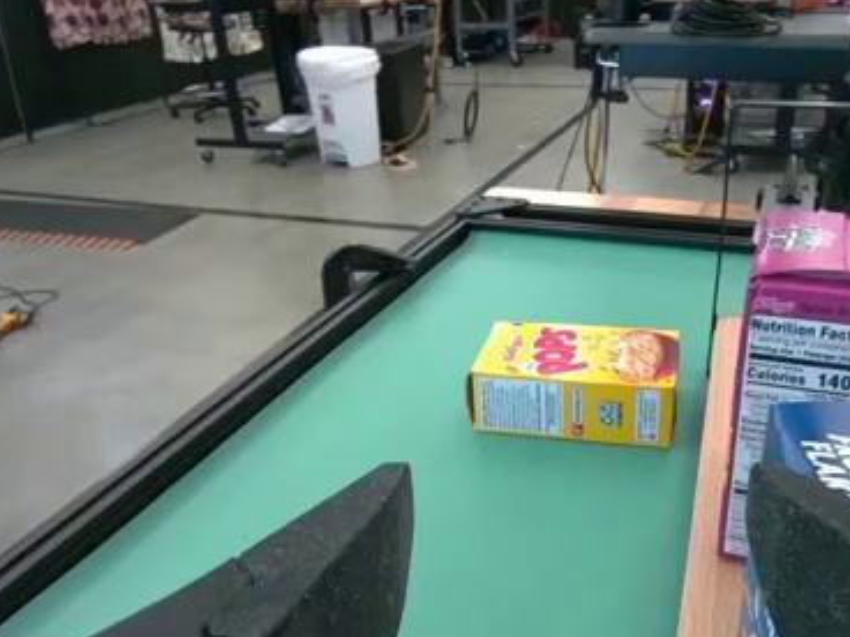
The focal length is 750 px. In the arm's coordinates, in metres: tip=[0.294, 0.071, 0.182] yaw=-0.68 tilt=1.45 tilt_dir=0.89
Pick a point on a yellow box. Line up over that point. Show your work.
Yellow box: pixel (576, 386)
Where the gripper would land: below the image
Gap right in the image: about 0.021 m
Gap up in the image: about 0.289 m
Image right, in the arm's axes = (cos(yaw), sin(yaw)) = (cos(-0.68), sin(-0.68)) = (0.778, -0.629)
Image up, in the arm's axes = (-sin(yaw), cos(yaw)) = (0.629, 0.778)
Move = gap right * image right + gap up * image up = 0.021 * (0.778, -0.629) + 0.289 * (0.629, 0.778) = (0.198, 0.212) m
Goal = tip + move = (0.294, 0.071) + (0.198, 0.212) = (0.492, 0.283) m
Distance to move = sqrt(0.198^2 + 0.212^2) = 0.290 m
Lined up already (within 0.02 m)? 0.290 >= 0.02, so no
